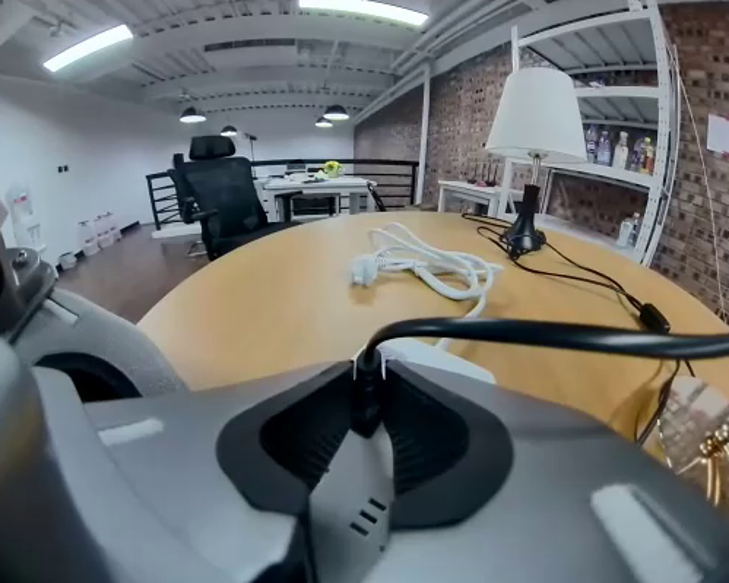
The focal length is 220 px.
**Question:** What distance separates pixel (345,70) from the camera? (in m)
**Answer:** Its depth is about 2.57 m.

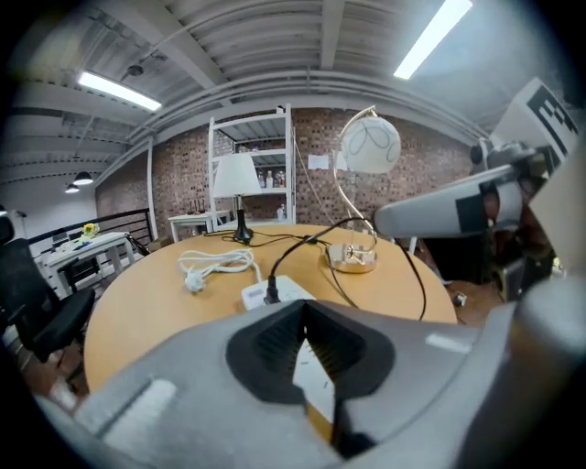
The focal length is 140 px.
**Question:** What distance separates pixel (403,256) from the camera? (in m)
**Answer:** Its depth is about 0.37 m.

